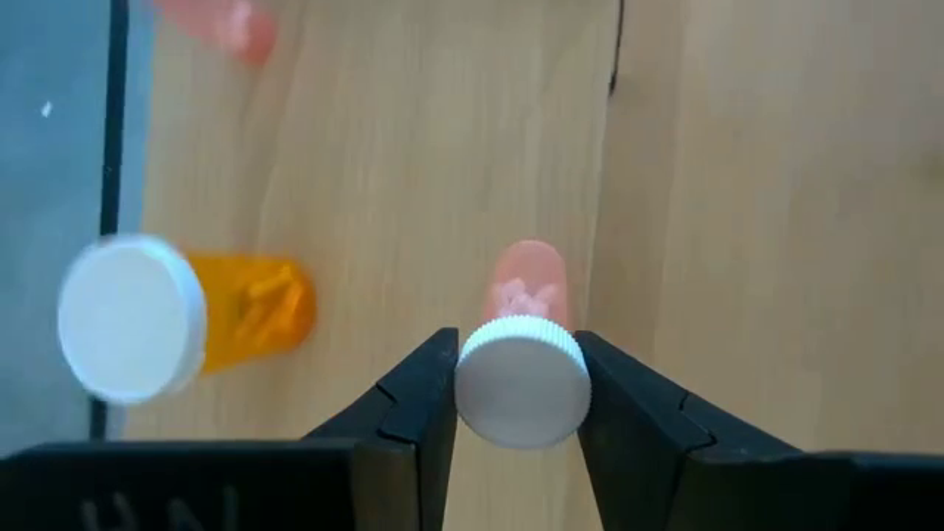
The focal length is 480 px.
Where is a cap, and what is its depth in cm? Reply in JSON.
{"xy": [133, 304], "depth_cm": 13.5}
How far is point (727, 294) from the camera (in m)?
0.292
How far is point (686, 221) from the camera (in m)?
0.298
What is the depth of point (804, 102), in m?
0.283
